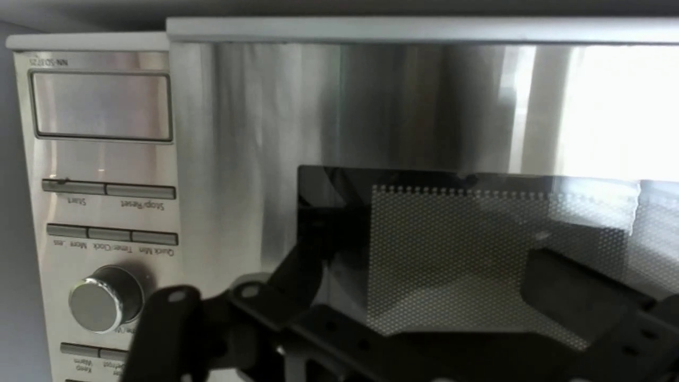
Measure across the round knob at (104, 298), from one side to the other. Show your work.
Actual span: about 2.6 cm
Edges: (90, 276), (121, 323)
Span in pixels = sqrt((121 - 90)^2 + (323 - 276)^2) = 56 px
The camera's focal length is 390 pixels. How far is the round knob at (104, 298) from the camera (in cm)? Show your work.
Depth = focal length * actual span / span in pixels = 390 * 2.6 / 56 = 18.1 cm
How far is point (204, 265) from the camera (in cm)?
17.5
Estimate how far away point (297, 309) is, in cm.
9.5
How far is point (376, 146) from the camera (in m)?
0.159
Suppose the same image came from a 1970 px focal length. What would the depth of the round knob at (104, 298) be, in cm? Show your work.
Depth = focal length * actual span / span in pixels = 1970 * 2.6 / 56 = 91.5 cm
